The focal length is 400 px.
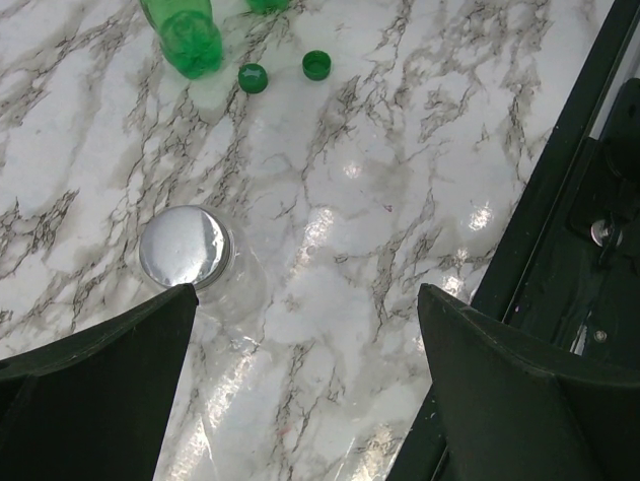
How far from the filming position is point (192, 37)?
372mm

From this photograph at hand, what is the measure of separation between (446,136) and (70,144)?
0.381 m

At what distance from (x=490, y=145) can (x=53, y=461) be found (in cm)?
42.6

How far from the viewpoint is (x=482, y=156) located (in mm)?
403

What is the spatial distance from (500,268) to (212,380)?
11.02 inches

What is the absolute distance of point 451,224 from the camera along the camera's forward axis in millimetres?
381

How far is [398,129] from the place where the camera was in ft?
1.343

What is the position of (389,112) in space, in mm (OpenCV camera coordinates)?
(73, -134, 415)

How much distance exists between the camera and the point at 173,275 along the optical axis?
0.762 ft

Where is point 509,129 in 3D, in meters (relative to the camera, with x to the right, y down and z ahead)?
(0.198, -0.116, 0.413)

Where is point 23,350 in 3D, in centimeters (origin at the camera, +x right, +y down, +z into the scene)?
(-25.5, 9.5, 33.9)

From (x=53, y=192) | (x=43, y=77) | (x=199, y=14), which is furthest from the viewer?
(x=43, y=77)

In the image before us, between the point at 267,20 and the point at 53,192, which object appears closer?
the point at 53,192

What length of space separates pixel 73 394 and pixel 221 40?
44.0 cm

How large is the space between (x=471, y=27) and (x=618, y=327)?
0.348 metres

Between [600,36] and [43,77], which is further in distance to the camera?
[600,36]

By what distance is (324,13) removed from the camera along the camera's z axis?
1.474 feet

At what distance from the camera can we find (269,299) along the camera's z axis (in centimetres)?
35.7

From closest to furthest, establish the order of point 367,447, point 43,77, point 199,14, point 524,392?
point 524,392 → point 367,447 → point 199,14 → point 43,77

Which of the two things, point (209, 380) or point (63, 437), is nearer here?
point (63, 437)

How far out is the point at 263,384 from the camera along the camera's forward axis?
336mm

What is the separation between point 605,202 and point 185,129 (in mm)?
422

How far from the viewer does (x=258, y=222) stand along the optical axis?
0.377 meters
